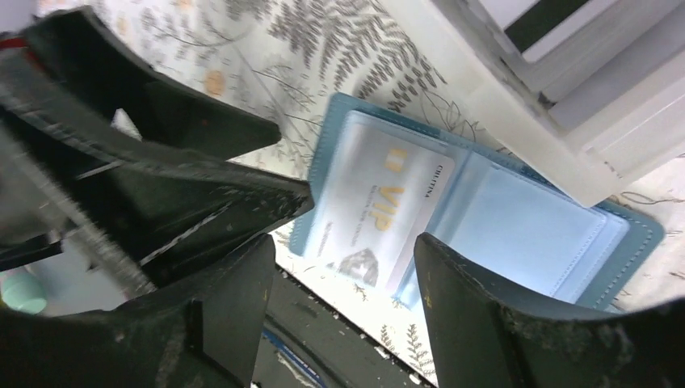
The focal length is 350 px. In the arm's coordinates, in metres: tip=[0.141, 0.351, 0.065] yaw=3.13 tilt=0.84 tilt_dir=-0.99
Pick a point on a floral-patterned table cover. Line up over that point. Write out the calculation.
Floral-patterned table cover: at (267, 52)
Going straight down, the gripper lands at: (389, 217)
Gap right in the image ≈ -0.096 m
Gap up in the image ≈ 0.094 m
Image right, in the arm's axes = (cos(yaw), sin(yaw)) = (cos(3.13), sin(3.13)) = (-1.000, 0.012)
Image up, in the arm's axes = (-sin(yaw), cos(yaw)) = (-0.012, -1.000)
Move = gap right × image right + gap up × image up = -0.096 × (-1.000, 0.012) + 0.094 × (-0.012, -1.000) = (0.095, -0.095) m
New position = tip + move = (0.141, 0.351) + (0.095, -0.095) = (0.236, 0.256) m
Distance to move = √(0.095² + (-0.095)²) = 0.134 m
Lined up before the move (within 0.02 m)? 0.134 ≥ 0.02, so no
